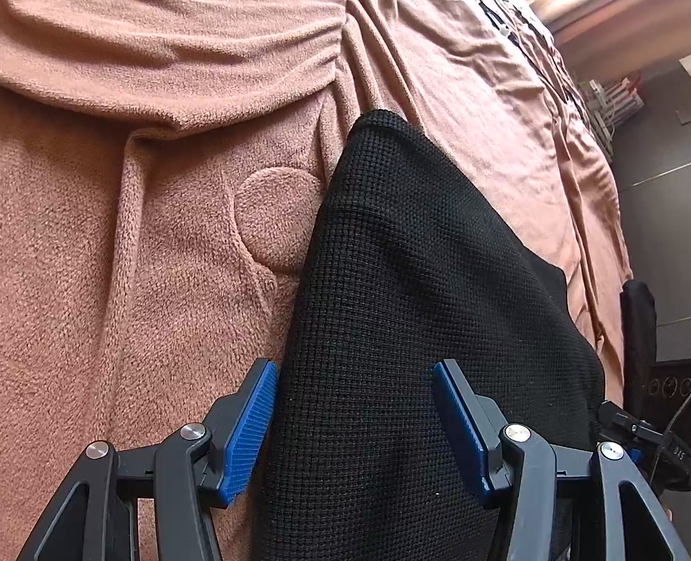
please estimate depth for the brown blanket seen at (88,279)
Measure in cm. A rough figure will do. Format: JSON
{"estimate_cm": 9}
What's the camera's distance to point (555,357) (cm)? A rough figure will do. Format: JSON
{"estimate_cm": 19}
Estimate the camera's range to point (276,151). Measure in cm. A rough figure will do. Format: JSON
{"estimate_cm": 15}
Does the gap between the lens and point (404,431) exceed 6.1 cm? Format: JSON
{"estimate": true}
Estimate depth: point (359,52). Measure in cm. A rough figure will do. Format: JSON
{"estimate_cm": 20}
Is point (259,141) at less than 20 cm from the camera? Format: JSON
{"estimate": true}
